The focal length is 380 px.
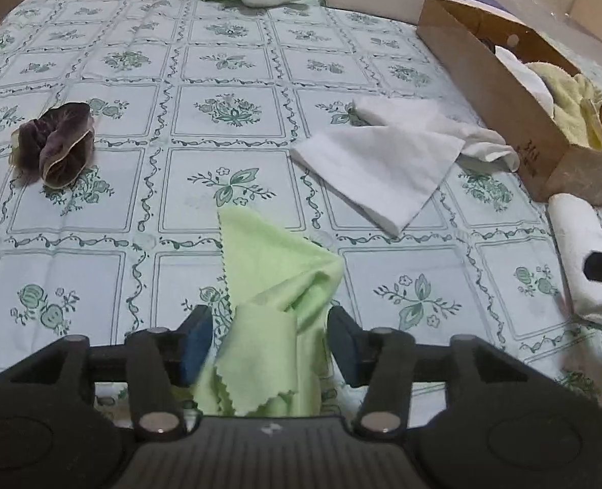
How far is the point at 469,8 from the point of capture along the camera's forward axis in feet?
1.45

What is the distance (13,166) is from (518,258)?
1.192 ft

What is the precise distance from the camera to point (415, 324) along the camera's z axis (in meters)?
0.20

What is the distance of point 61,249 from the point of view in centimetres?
18.0

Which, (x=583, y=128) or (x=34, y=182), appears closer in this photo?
(x=34, y=182)

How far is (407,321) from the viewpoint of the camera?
196mm

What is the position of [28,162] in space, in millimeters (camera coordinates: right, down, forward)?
(-170, -50, 189)

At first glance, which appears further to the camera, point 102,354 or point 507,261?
point 507,261

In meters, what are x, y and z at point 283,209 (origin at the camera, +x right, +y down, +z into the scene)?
(-0.011, -0.021, 0.228)

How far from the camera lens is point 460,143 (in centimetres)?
25.0

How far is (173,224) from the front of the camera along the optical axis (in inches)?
8.09

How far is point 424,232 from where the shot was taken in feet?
0.78

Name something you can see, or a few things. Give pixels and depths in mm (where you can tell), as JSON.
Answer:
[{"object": "dark purple scrunchie", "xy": [52, 143], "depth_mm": 184}, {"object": "green cloth", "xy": [275, 285]}, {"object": "tablecloth", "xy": [229, 51], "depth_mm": 344}]

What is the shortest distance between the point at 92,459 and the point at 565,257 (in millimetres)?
311

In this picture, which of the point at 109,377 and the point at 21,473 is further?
the point at 109,377

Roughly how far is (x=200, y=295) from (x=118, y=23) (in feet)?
1.25

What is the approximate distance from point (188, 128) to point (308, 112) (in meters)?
0.10

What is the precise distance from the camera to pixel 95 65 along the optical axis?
0.963 ft
